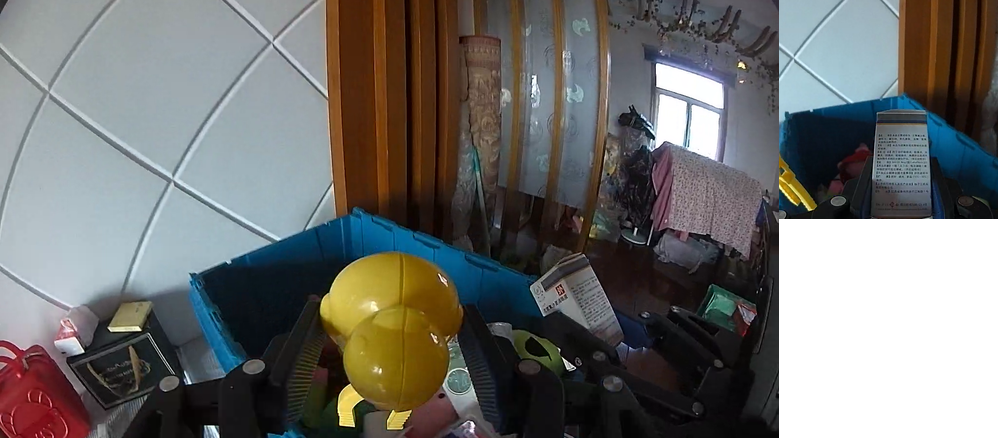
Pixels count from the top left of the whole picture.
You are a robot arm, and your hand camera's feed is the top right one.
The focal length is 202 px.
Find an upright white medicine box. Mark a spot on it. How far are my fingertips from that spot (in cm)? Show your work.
Where the fingertips would meet: at (903, 164), depth ≈ 12.9 cm
Upright white medicine box: at (901, 164), depth ≈ 10.1 cm
Forward = object depth - fingertip depth = 10.1 - 12.9 = -2.8 cm
Right of the fingertips ≈ -0.1 cm
Down from the fingertips ≈ -0.8 cm
Straight-line distance = √(forward² + right² + down²) = √((-2.8)² + (-0.1)² + (-0.8)²) = 2.9 cm
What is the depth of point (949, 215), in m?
0.073
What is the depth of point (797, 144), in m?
0.526
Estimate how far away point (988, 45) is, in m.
0.909
